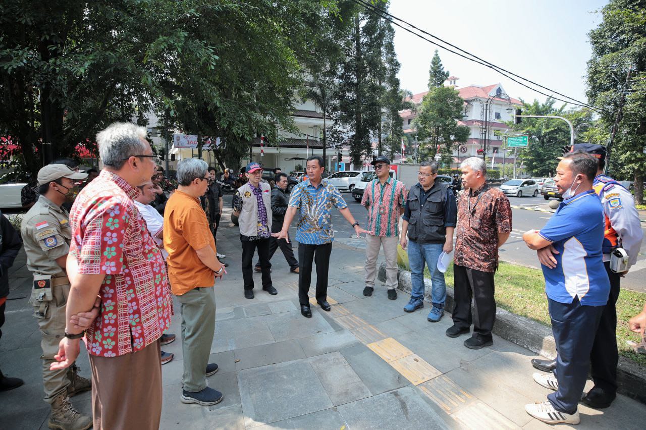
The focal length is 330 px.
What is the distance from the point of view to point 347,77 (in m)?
26.2

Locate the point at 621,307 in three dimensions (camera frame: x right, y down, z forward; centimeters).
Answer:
(377, 117, 416)

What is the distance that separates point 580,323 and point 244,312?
3431mm

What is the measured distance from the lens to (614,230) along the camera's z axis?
107 inches

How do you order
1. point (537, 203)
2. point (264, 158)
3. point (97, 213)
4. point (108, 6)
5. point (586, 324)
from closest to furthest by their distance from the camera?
point (97, 213) → point (586, 324) → point (108, 6) → point (537, 203) → point (264, 158)

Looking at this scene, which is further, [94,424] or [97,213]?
[94,424]

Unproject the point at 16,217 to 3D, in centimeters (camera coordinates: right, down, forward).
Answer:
(-915, 7, 982)

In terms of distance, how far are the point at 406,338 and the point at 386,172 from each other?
2.18 meters

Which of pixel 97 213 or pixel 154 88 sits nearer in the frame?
pixel 97 213

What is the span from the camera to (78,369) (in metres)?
2.88

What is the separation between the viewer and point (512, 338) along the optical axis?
342cm

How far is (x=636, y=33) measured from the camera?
668 inches

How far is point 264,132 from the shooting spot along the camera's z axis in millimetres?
8039

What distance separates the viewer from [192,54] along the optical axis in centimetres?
632

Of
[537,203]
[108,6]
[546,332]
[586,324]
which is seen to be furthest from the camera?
[537,203]

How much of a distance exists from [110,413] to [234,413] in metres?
1.02

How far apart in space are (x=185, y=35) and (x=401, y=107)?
82.4ft

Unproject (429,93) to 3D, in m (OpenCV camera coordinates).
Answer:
(10.15, -11.59, 31.30)

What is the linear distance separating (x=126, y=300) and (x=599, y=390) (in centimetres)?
334

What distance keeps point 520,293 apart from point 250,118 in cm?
648

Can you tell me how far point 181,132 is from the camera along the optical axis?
15.4 metres

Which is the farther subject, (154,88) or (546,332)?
(154,88)

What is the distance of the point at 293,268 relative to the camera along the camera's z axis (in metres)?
5.95
